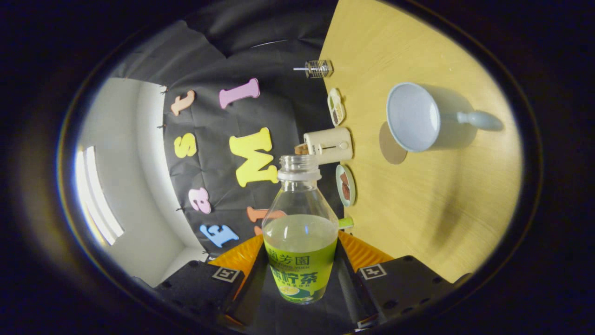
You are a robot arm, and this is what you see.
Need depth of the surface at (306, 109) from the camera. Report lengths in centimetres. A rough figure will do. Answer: 76 centimetres
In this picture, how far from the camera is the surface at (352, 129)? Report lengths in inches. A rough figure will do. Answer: 20 inches
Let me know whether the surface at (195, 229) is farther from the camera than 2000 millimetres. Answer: no
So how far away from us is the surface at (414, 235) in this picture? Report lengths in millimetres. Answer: 224 millimetres
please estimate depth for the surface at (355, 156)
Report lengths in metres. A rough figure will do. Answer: 0.55 metres
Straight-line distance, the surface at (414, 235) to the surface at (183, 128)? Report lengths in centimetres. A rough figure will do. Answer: 144 centimetres
